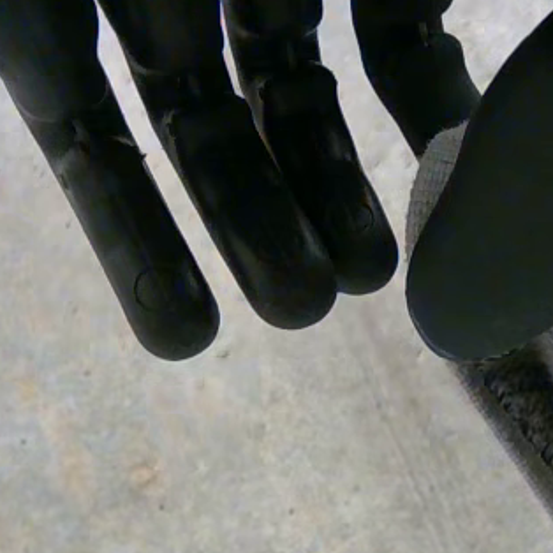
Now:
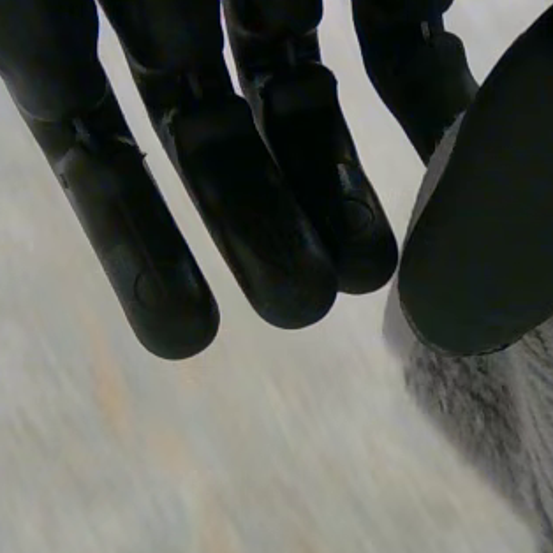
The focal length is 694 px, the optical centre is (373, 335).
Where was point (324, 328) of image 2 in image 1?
hidden
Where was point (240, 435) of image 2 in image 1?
[90, 379]
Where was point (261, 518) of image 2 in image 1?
[110, 445]
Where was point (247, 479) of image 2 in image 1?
[98, 414]
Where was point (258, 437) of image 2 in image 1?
[105, 380]
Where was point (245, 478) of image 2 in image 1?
[96, 413]
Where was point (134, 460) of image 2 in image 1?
out of view
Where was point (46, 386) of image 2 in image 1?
out of view
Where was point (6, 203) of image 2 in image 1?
out of view
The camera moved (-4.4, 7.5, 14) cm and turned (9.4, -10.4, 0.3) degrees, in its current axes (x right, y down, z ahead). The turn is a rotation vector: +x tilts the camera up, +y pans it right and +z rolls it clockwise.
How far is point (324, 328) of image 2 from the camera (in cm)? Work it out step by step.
Same point in image 1: hidden, so can't triangulate
Depth by eye ≈ 58.2 cm
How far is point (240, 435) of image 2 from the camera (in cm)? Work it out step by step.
Same point in image 1: (90, 379)
Lens distortion: small
With the camera's turn undone = (90, 379) rotated by (-9.4, 10.4, -0.3) degrees = (224, 491)
Parallax in y = 491 - 435 = 56 px
Pixels from centre = 491 - 335 = 156 px
Depth = (focal length · move down - pixels from centre · move ahead) / parallax = (694 · 7.5 - 156 · 14) / 56 = (5205 - 2184) / 56 = 3021 / 56 = 53.9 cm
